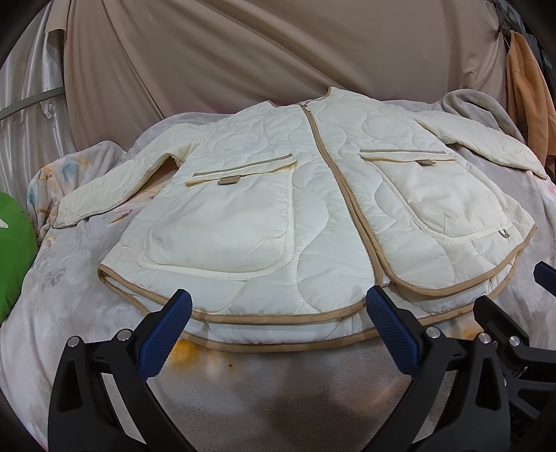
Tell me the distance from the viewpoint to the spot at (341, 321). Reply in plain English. I'd estimate 11.8 cm.
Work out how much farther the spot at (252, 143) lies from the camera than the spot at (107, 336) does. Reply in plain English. The spot at (252, 143) sits 23.8 cm further back.
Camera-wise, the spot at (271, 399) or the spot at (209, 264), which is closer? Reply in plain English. The spot at (271, 399) is closest.
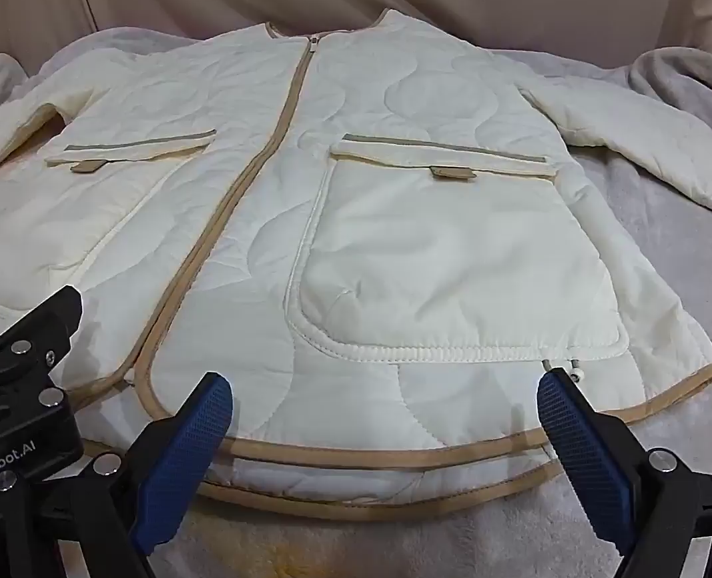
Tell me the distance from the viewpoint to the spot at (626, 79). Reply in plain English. I'd estimate 46.1 cm.
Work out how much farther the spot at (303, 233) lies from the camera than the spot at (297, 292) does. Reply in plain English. The spot at (303, 233) sits 3.4 cm further back.
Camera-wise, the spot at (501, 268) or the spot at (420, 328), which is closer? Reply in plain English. The spot at (420, 328) is closest.
